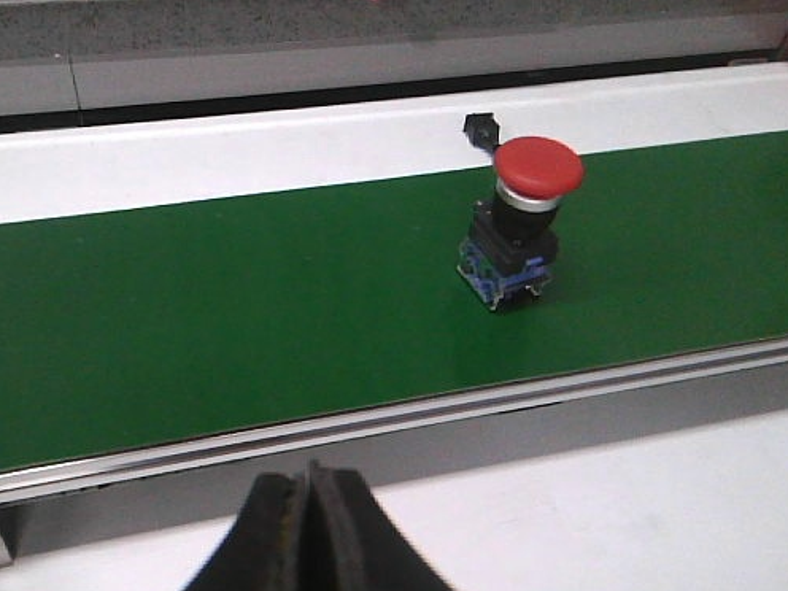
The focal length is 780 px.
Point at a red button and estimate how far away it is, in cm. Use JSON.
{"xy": [536, 166], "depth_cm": 31.7}
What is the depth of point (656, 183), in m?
0.44
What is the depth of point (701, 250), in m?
0.41
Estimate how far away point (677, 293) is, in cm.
38.6
